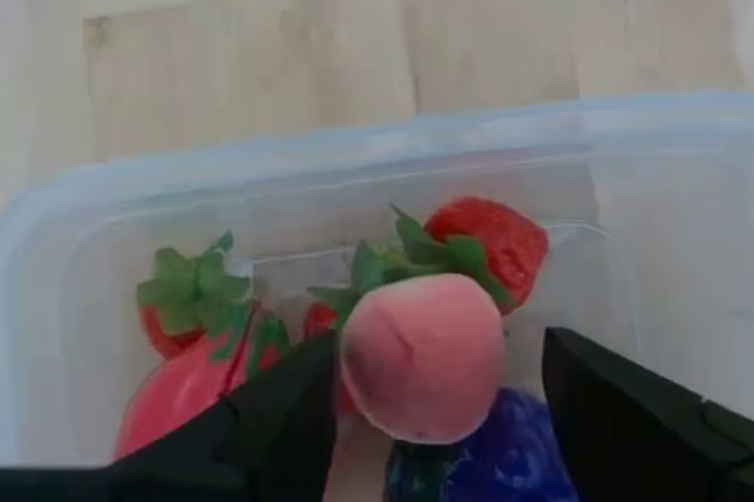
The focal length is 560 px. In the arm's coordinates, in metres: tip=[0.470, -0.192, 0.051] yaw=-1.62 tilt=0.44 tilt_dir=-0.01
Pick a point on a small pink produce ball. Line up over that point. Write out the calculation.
Small pink produce ball: pixel (424, 348)
Where the gripper would land: (440, 351)
Offset right in the image: about -0.004 m
Offset up in the image: about 0.001 m
Image right, in the arm's axes = (cos(yaw), sin(yaw)) = (cos(-1.62), sin(-1.62)) = (-0.049, -0.999)
Image up, in the arm's axes = (-sin(yaw), cos(yaw)) = (0.999, -0.049)
Move = offset right * image right + offset up * image up = -0.004 * (-0.049, -0.999) + 0.001 * (0.999, -0.049) = (0.001, 0.004) m
Target = tip + move = (0.470, -0.192) + (0.001, 0.004) = (0.471, -0.188) m
Distance to move = sqrt(0.001^2 + 0.004^2) = 0.004 m
Already lined up (within 0.02 m)? 0.004 < 0.02, so yes
